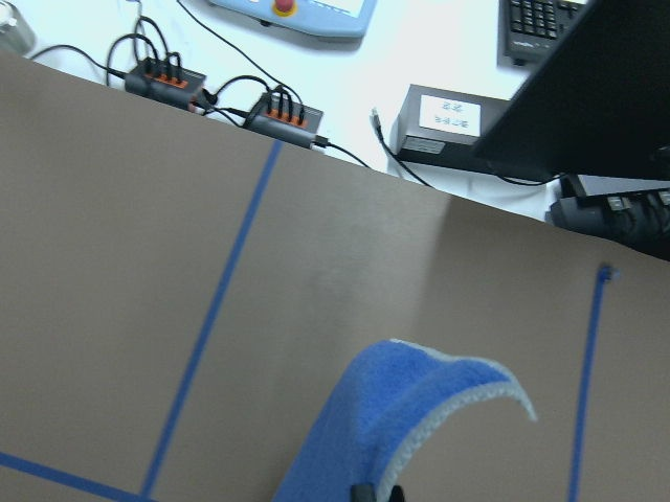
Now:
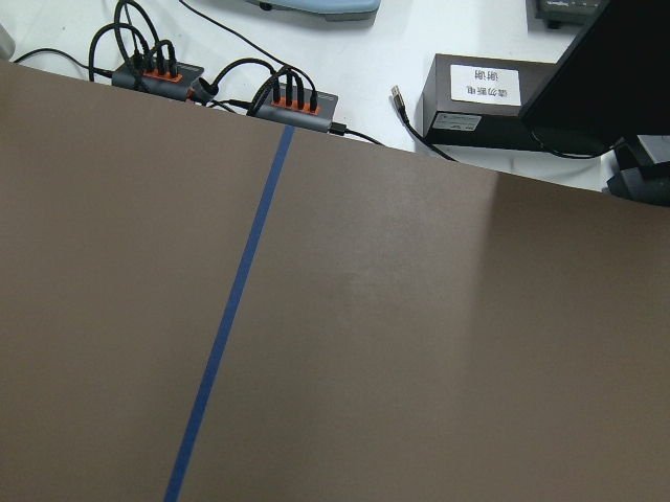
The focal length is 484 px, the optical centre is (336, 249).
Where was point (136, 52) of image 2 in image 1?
[147, 58]
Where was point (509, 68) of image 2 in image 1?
[472, 102]
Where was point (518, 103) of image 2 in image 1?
[477, 133]
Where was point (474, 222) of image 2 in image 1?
[427, 235]
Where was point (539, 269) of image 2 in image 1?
[476, 278]
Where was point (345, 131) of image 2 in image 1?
[327, 144]
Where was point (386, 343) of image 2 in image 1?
[345, 330]
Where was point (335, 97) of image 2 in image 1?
[321, 113]
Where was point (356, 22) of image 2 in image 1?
[344, 45]
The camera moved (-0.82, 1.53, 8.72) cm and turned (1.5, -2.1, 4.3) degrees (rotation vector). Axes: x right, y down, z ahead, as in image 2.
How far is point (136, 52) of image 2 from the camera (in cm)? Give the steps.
Match in image 1: (147, 58)
Lens distortion: small
With the camera's turn undone = (147, 58) rotated by (-1.5, 2.1, -4.3) degrees = (156, 89)
Parallax in y = 89 - 52 = 37 px
Pixels from centre = 89 - 249 = -160 px
Depth = (focal length * move down - pixels from centre * move ahead) / parallax = (484 * 1.53 - (-160) * 8.72) / 37 = (740.52 - (-1395.2)) / 37 = 2135.72 / 37 = 57.7 cm
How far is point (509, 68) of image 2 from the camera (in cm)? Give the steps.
Match in image 1: (472, 102)
Lens distortion: small
With the camera's turn undone = (472, 102) rotated by (-1.5, 2.1, -4.3) degrees = (479, 104)
Parallax in y = 104 - 68 = 36 px
Pixels from centre = 104 - 249 = -145 px
Depth = (focal length * move down - pixels from centre * move ahead) / parallax = (484 * 1.53 - (-145) * 8.72) / 36 = (740.52 - (-1264.4)) / 36 = 2004.92 / 36 = 55.7 cm
